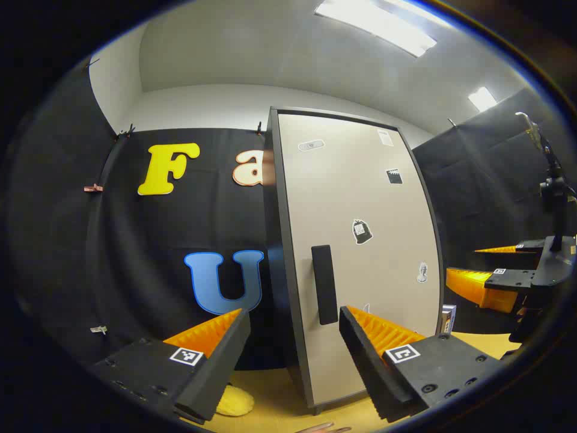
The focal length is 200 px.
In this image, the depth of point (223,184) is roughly 84 cm.
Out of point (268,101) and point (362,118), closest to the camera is point (362,118).
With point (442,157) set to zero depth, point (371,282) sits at -70 cm.
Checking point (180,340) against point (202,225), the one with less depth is point (180,340).
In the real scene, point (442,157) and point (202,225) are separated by 160 cm, point to point.
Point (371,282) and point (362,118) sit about 47 cm from each other.
